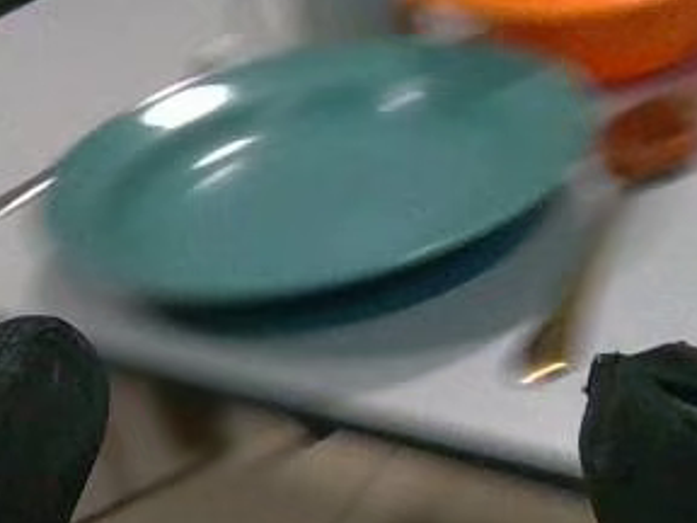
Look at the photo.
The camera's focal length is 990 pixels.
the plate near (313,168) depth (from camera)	464 millimetres
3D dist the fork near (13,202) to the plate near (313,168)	174 millimetres
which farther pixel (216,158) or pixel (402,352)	pixel (216,158)
